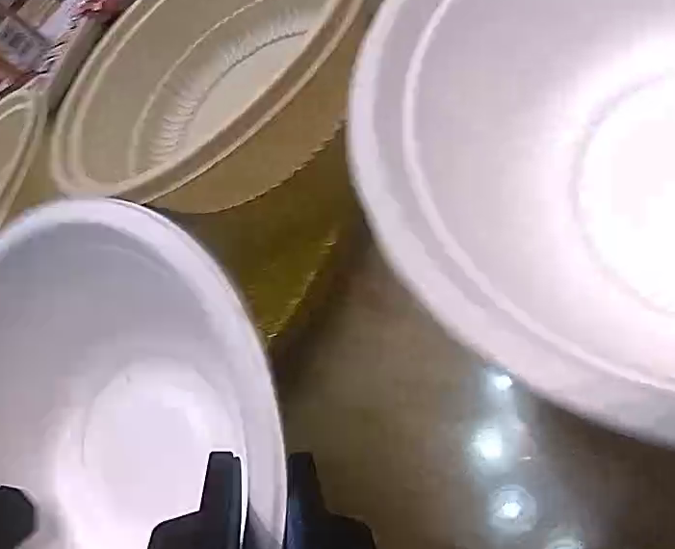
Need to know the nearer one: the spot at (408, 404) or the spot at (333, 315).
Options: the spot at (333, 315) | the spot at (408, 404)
the spot at (408, 404)
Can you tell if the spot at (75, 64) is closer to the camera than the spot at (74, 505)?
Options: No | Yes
No
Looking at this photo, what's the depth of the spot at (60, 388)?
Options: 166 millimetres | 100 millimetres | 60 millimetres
166 millimetres
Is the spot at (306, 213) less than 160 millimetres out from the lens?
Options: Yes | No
No
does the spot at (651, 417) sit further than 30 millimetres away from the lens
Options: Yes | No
Yes
